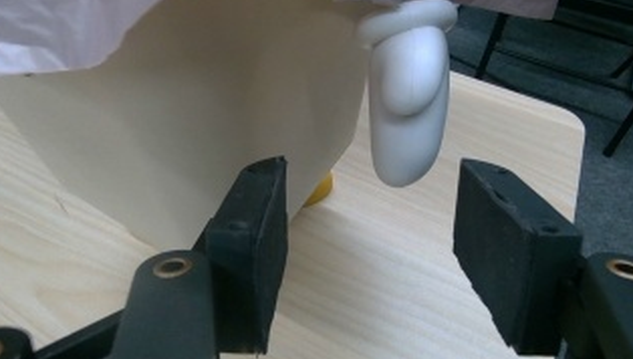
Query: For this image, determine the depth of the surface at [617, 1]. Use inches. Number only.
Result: 39.3
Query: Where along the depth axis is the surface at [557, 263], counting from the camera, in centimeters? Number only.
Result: 7.1
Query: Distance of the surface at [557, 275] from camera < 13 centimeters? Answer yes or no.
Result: yes
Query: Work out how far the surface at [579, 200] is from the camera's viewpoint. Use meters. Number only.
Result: 1.147
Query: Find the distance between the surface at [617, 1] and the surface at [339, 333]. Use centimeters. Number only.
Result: 114.2
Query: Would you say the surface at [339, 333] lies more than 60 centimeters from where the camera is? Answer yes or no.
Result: no
